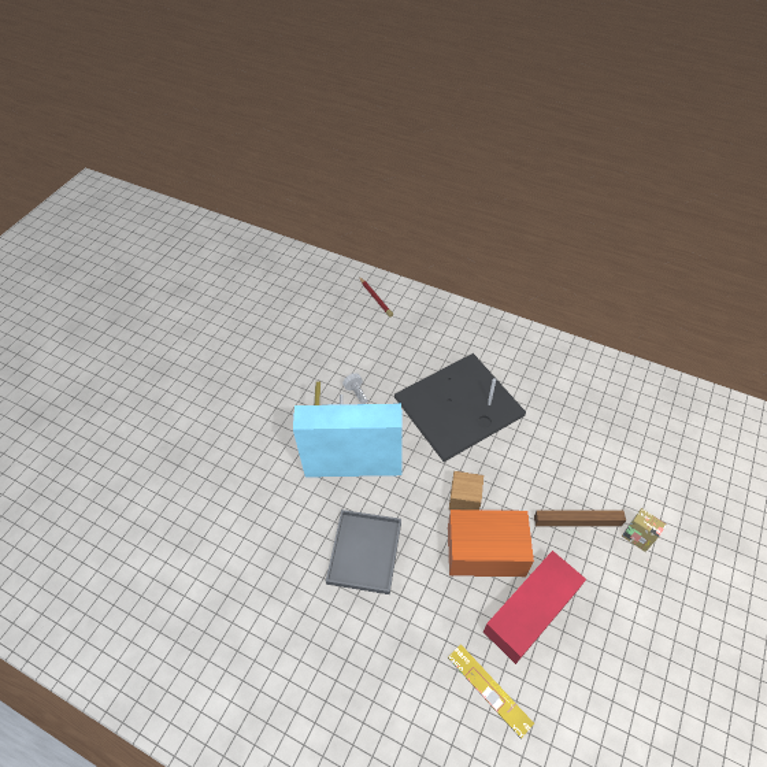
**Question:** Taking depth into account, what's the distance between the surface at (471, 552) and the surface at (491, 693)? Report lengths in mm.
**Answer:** Roughly 153 mm.

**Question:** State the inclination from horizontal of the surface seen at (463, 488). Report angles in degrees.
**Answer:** Roughly 0 deg.

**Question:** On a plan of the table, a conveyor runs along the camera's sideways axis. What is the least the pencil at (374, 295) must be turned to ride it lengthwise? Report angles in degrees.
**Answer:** Roughly 58 deg.

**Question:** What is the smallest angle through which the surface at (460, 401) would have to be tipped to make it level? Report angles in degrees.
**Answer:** Roughly 0 deg.

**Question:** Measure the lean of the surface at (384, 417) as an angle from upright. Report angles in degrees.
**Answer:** Roughly 90 deg.

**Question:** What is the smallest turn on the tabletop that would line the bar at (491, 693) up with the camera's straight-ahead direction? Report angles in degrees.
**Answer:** Roughly 41 deg.

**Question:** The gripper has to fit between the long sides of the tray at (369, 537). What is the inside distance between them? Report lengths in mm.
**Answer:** Roughly 75 mm.

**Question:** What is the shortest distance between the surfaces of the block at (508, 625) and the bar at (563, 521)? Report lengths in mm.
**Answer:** Roughly 46 mm.

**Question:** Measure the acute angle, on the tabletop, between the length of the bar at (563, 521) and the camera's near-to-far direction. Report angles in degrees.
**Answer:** Roughly 88 deg.

